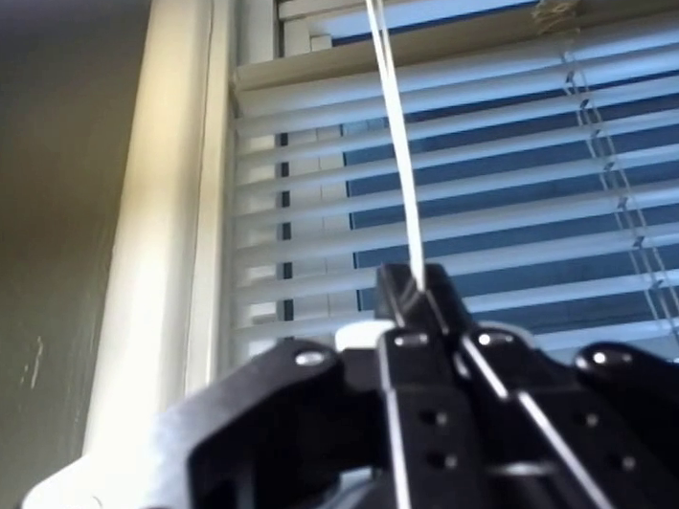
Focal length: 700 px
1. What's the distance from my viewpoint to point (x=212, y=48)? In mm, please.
428 mm.
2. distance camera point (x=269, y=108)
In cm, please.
43.0 cm.
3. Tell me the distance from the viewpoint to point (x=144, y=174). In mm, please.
362 mm.
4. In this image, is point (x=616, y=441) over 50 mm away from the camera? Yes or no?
Yes.
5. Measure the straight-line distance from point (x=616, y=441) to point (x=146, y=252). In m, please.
0.270 m.
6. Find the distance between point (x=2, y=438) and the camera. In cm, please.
29.4 cm.
